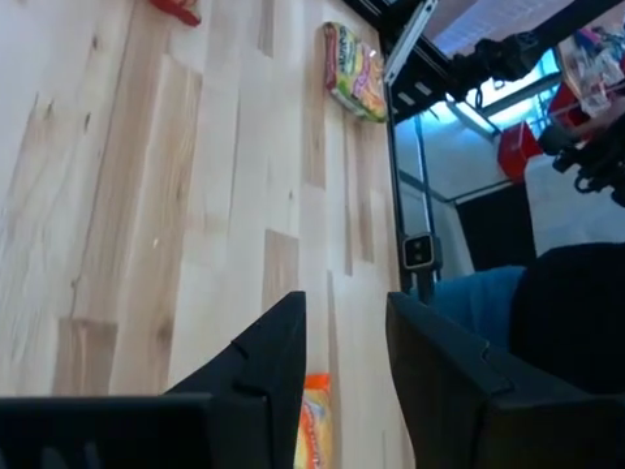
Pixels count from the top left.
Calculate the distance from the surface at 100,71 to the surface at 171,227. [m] approximately 0.145 m
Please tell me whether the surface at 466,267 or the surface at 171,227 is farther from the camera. the surface at 466,267
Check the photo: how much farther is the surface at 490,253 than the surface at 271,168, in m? approximately 2.103 m
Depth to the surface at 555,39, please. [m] approximately 0.756 m
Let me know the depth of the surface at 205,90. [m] approximately 0.431 m
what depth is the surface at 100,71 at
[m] approximately 0.355 m
